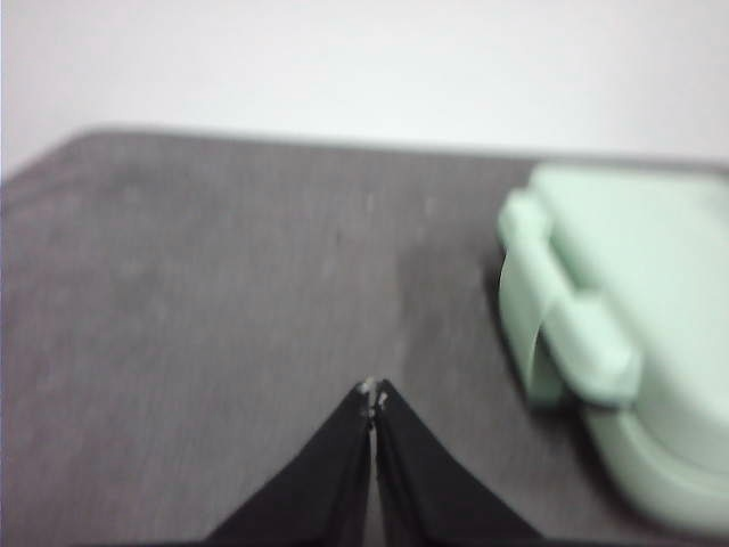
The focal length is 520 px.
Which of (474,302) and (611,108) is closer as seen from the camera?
(474,302)

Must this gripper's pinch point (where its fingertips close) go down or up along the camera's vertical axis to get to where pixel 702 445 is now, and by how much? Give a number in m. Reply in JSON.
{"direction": "down", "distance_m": 0.035}

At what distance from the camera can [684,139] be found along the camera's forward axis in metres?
0.71

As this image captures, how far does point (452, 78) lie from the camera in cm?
66.7

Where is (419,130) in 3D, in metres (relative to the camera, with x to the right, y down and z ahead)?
(0.063, -0.195, 0.701)

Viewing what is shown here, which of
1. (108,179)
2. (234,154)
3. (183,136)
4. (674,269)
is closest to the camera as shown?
(674,269)

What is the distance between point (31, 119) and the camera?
69.3cm

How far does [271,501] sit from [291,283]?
0.33 metres

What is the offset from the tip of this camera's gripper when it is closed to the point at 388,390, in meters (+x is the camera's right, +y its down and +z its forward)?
(0.002, -0.004, -0.011)

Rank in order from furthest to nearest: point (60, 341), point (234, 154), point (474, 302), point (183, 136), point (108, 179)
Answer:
point (183, 136) > point (234, 154) > point (108, 179) > point (474, 302) > point (60, 341)

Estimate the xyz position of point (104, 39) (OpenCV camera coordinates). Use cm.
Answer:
(-33.2, -29.0, 64.2)

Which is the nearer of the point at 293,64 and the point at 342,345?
the point at 342,345

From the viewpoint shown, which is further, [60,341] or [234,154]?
[234,154]

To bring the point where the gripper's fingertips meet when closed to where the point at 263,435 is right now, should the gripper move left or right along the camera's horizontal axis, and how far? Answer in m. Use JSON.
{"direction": "left", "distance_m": 0.058}

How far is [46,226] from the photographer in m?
0.45

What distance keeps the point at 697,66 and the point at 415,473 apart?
765mm

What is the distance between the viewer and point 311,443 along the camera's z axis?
3.57 inches

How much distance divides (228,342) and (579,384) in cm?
21.0

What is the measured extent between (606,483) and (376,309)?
180mm

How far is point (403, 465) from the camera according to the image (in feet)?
0.27

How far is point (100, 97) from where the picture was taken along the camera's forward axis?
2.225ft

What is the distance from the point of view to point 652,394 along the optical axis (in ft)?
0.69

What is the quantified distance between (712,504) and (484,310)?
193 mm

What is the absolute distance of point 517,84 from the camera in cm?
67.2

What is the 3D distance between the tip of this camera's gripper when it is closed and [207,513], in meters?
0.15

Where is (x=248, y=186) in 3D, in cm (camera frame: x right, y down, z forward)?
(-13.5, -9.5, 56.1)

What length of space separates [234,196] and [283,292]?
19.1 cm
